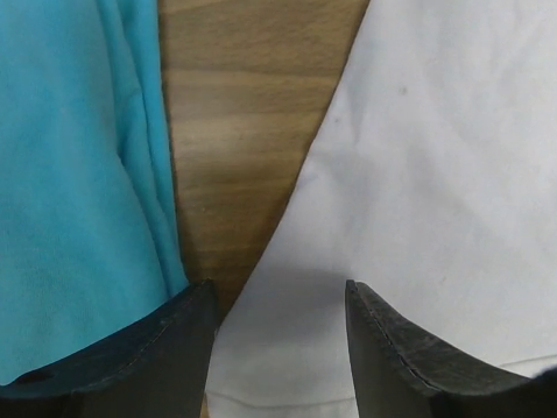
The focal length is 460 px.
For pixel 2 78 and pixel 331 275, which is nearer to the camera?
pixel 2 78

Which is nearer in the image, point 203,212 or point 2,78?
point 2,78

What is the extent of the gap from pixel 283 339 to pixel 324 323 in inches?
0.62

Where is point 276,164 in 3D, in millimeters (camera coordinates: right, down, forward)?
(0, -14, 149)

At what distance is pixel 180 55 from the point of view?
14.2cm

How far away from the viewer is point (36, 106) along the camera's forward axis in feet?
0.410

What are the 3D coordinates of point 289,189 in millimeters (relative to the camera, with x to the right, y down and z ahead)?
(4, -6, 151)

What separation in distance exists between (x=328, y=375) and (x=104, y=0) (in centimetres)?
13.8

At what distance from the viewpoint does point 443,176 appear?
148 mm

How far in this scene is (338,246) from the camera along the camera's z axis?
15.4 cm

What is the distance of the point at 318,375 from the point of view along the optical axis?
0.538 feet

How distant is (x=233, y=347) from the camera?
16.2 cm

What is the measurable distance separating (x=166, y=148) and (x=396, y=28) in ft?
0.260

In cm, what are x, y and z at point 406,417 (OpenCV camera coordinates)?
(1.9, 3.2, 6.6)

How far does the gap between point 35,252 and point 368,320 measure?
0.098 m

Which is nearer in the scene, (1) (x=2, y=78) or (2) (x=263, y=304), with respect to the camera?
(1) (x=2, y=78)

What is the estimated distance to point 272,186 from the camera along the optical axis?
150 millimetres

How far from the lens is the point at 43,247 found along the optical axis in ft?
0.441

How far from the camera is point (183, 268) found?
0.510ft

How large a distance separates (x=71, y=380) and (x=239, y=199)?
0.286 ft

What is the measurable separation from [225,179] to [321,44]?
0.168 feet
